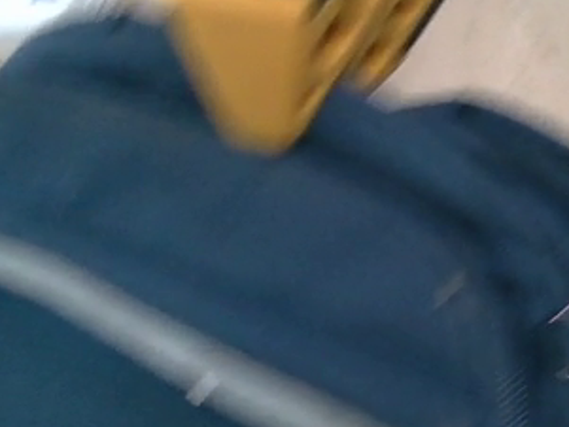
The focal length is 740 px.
Say how far pixel (288, 222) is from pixel (405, 246). [inches] Answer: ~1.1 inches
Work out whether pixel (496, 208) or pixel (503, 59) is the more distant one. Answer: It's pixel (503, 59).
More than 30 inches between the camera and pixel (558, 106)? Write 1 for yes and 0 for no. Answer: 0
What distance separates pixel (562, 42) from the camera in inches? Answer: The depth is 14.8 inches.
What's the range from the camera to pixel (448, 67) in inches? Answer: Somewhere near 15.7 inches.
